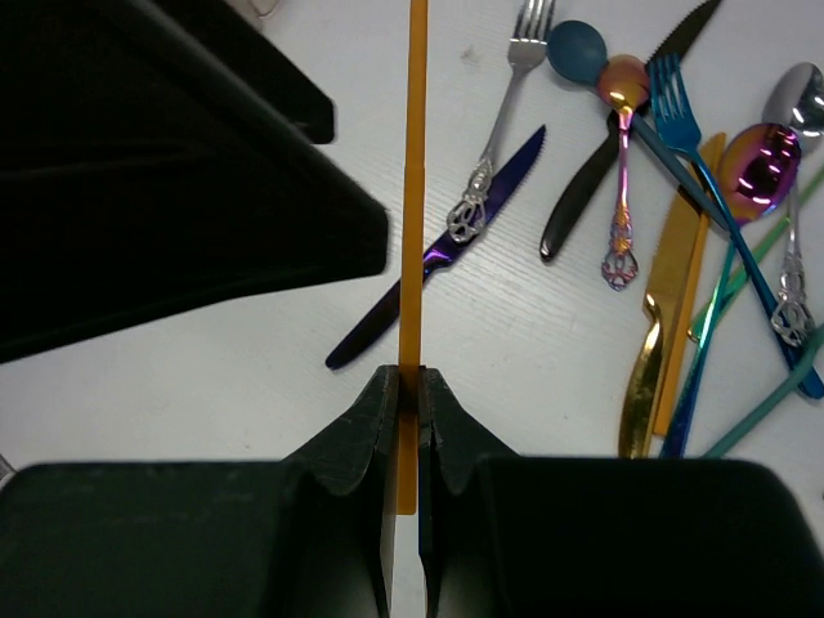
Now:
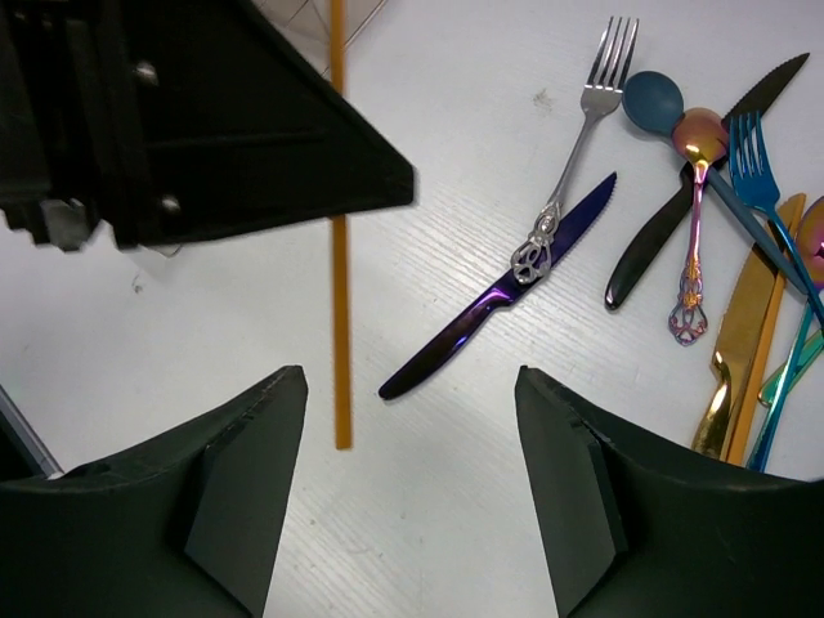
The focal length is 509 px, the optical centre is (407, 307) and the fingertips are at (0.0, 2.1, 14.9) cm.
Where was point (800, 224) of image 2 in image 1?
[720, 163]
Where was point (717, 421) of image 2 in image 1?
[651, 360]
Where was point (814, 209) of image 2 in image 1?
[732, 147]
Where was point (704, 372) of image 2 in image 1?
[637, 314]
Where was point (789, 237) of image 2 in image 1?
[711, 176]
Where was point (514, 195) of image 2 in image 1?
[447, 155]
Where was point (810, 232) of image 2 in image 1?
[730, 170]
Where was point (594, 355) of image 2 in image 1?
[532, 308]
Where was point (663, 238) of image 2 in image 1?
[593, 187]
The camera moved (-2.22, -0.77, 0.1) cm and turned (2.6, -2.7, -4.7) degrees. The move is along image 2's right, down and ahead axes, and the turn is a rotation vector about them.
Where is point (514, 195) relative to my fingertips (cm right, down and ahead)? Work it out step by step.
In image 1: (447, 155)
Lens distortion: small
Without the rotation = (447, 155) rotated by (-2.6, 2.7, 4.7) degrees = (482, 184)
Shift in x = 482 - 514 = -32 px
Pixels from centre = 482 - 407 = 75 px
Depth = (focal length · move right - pixels from centre · move ahead) / shift = (509 · (-2.22) - 75 · 0.1) / (-32) = (-1129.98 - 7.5) / (-32) = -1137.48 / (-32) = 35.5 cm
Right of the camera = (x - centre x) · depth / focal length = (514 - 407) · 35.5 / 509 = 7.5 cm
Down from the camera = (y - centre y) · depth / focal length = (195 - 307) · 35.5 / 509 = -7.8 cm
From the fingertips = (right, down, depth) - fingertips = (7.5, -7.8, 35.5) - (0.0, 2.1, 14.9) = (7.5, -9.9, 20.6) cm
Between the fingers? no
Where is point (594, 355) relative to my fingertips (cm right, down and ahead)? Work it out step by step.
In image 1: (532, 308)
Lens distortion: small
Without the rotation = (532, 308) rotated by (-2.6, 2.7, 4.7) degrees = (556, 343)
Shift in x = 556 - 594 = -38 px
Pixels from centre = 556 - 407 = 149 px
Depth = (focal length · move right - pixels from centre · move ahead) / shift = (509 · (-2.22) - 149 · 0.1) / (-38) = (-1129.98 - 14.9) / (-38) = -1144.88 / (-38) = 30.1 cm
Right of the camera = (x - centre x) · depth / focal length = (594 - 407) · 30.1 / 509 = 11.1 cm
Down from the camera = (y - centre y) · depth / focal length = (355 - 307) · 30.1 / 509 = 2.8 cm
From the fingertips = (right, down, depth) - fingertips = (11.1, 2.8, 30.1) - (0.0, 2.1, 14.9) = (11.1, 0.7, 15.2) cm
Between the fingers? no
